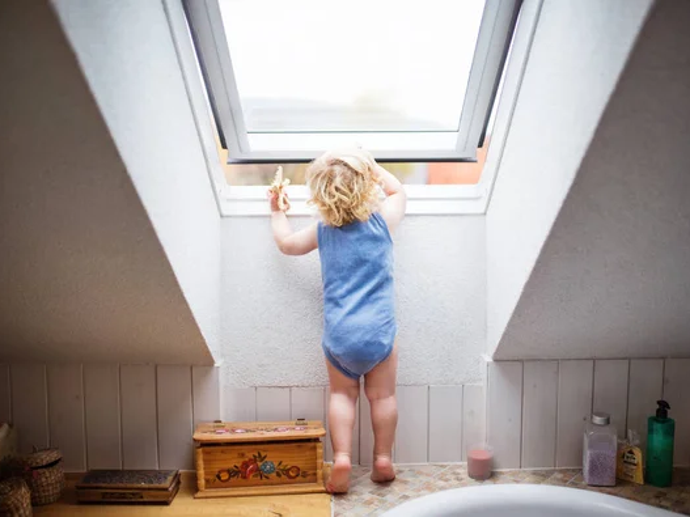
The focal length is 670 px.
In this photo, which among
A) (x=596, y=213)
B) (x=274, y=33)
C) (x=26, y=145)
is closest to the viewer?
(x=26, y=145)

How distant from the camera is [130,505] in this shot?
190 cm

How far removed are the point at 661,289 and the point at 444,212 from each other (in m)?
0.65

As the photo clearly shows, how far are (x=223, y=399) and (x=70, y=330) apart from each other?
19.9 inches

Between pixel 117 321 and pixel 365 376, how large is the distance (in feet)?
2.37

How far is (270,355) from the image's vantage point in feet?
6.88

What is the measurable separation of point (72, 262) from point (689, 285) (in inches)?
61.7

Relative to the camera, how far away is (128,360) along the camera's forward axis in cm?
206

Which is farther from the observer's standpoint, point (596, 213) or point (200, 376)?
point (200, 376)

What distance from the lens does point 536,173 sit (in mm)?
1622

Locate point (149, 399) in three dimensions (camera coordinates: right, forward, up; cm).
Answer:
(-60, 208, -44)

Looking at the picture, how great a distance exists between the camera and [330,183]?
6.02 ft

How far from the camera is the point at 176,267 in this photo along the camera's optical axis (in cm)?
166

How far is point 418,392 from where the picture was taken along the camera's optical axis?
6.92 ft

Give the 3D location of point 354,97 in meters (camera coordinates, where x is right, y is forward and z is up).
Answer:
(0.03, 1.96, 0.47)

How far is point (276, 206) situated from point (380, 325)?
0.47m

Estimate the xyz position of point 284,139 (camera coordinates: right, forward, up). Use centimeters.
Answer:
(-19, 208, 37)

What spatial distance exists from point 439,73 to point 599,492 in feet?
4.22

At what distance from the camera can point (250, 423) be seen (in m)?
2.02

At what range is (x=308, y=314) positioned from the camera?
208 centimetres

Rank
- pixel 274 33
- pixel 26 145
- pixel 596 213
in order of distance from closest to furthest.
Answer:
pixel 26 145 → pixel 596 213 → pixel 274 33

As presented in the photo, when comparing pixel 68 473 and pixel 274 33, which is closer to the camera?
pixel 274 33
